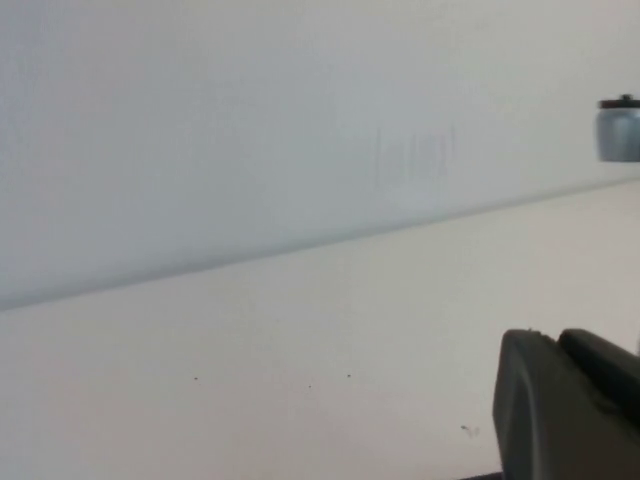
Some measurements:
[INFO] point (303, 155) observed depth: 69.6 centimeters
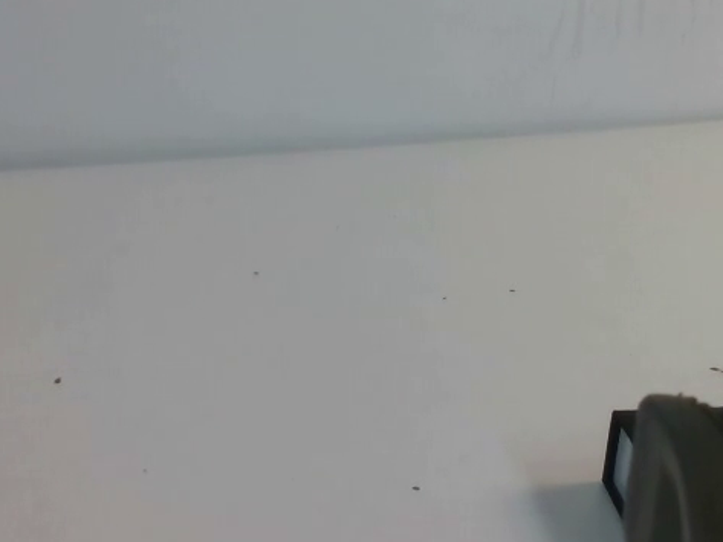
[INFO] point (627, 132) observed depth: 74.3 centimeters
